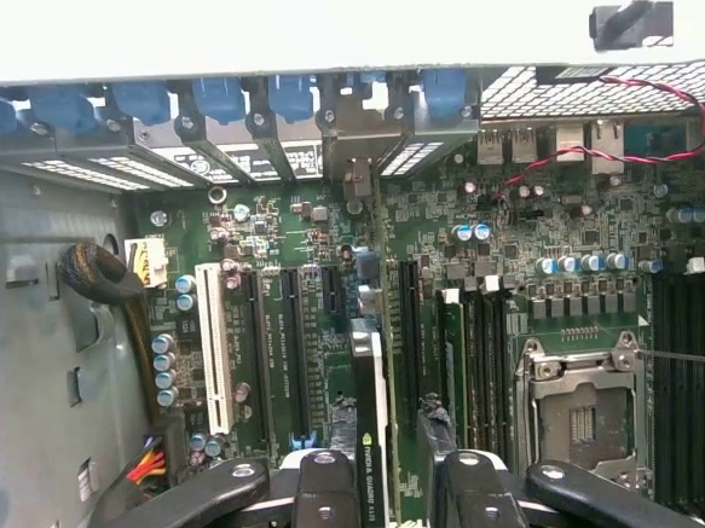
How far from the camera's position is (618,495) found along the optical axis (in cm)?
8.8

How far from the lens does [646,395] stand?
0.264m

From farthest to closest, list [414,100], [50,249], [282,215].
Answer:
[282,215] > [50,249] > [414,100]

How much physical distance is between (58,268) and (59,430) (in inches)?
2.39

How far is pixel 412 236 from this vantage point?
0.830ft

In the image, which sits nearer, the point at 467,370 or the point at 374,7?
the point at 374,7

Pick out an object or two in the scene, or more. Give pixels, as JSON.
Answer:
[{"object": "gpu", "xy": [369, 404]}, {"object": "motherboard", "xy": [463, 307]}]

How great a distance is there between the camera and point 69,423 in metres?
0.183

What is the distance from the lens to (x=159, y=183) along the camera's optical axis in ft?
0.716

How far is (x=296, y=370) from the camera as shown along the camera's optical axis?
0.829ft

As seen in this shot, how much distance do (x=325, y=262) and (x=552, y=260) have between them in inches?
4.71

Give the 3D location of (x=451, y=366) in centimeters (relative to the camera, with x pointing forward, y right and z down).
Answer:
(24.0, 5.1, 5.2)

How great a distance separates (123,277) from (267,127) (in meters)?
0.109

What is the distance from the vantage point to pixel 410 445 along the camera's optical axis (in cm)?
25.8

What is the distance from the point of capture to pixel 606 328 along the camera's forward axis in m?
0.261

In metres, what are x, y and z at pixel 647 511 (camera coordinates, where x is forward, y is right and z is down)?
(0.082, 0.053, 0.045)

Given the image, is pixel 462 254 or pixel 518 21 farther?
pixel 462 254

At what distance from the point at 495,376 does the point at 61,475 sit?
203mm
